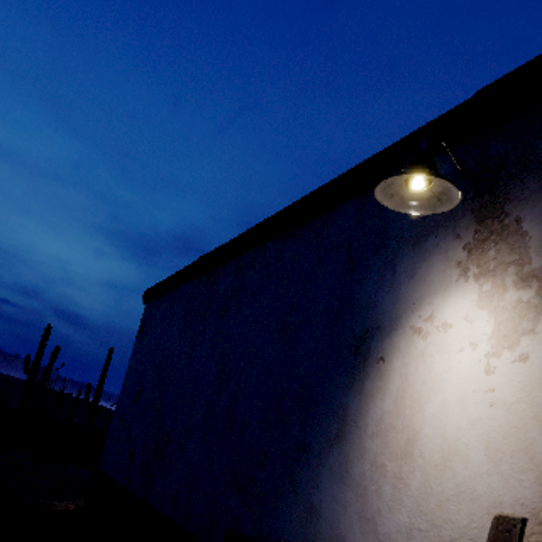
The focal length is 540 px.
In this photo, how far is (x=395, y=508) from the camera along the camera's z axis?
320 cm

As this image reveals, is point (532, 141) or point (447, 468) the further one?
point (532, 141)

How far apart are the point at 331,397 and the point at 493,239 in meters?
1.62

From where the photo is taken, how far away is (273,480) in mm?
4395

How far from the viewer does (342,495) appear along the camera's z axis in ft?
11.9

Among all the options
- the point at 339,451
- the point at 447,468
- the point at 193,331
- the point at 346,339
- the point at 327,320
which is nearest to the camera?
the point at 447,468

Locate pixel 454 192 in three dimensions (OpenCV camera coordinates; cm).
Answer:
(100, -43, 313)

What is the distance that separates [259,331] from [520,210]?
2953mm

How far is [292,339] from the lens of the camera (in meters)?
4.93

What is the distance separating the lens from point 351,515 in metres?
3.49

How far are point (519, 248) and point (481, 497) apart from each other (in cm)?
132

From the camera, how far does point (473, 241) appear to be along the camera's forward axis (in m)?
3.43

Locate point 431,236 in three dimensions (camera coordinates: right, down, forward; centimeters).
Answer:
(106, -23, 378)

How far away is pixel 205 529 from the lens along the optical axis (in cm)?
511

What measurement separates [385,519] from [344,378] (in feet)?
3.47

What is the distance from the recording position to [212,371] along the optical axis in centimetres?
630

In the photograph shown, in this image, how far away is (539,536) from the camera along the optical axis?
2465 millimetres

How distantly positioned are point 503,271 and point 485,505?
1.23 meters

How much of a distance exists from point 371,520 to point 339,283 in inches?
73.6

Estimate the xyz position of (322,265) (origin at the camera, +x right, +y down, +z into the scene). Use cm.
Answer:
(45, -5, 491)

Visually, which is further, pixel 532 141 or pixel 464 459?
pixel 532 141

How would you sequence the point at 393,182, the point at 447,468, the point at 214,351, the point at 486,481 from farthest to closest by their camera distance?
the point at 214,351 → the point at 393,182 → the point at 447,468 → the point at 486,481

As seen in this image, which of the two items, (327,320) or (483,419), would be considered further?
(327,320)
